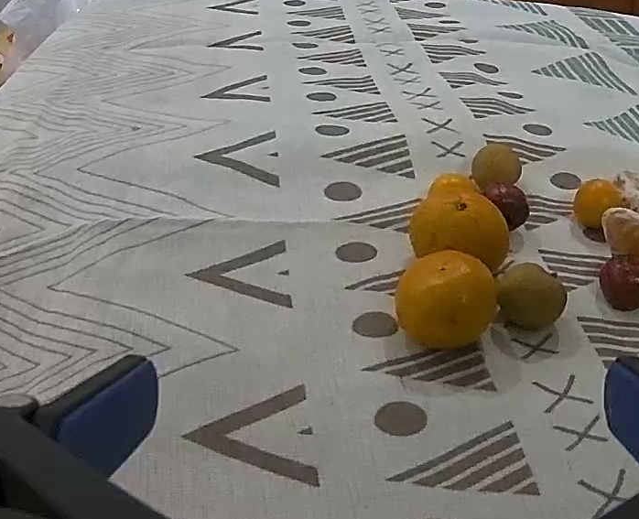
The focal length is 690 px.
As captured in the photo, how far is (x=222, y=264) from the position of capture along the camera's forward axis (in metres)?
0.295

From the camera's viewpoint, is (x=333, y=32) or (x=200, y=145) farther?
(x=333, y=32)

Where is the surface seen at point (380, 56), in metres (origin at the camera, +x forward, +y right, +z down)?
(0.473, 0.043, -0.146)

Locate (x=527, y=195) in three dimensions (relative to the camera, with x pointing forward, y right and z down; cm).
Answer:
(34.7, 10.9, -3.3)

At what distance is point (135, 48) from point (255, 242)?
9.62 inches

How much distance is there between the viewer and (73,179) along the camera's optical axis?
13.23 inches

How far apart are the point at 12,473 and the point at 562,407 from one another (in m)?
0.208

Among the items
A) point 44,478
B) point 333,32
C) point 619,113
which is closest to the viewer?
point 44,478

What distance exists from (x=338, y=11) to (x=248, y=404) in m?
0.401

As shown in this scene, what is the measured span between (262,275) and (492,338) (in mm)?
100

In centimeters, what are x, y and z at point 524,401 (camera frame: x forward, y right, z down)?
(24.1, 7.5, 5.4)

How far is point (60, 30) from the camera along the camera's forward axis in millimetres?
509

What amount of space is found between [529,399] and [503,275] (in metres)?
0.055

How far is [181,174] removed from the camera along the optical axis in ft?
1.123

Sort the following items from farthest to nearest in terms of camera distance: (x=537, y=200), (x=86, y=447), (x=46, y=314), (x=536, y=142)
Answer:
(x=536, y=142) → (x=537, y=200) → (x=46, y=314) → (x=86, y=447)

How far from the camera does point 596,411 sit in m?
0.235

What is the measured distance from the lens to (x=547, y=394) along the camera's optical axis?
24.3cm

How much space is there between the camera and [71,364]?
0.797 feet

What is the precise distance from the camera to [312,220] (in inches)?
12.77

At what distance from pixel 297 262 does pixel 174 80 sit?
0.653 feet

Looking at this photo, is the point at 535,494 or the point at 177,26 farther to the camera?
the point at 177,26

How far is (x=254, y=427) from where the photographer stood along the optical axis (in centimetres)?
22.9

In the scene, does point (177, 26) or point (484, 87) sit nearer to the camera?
point (484, 87)
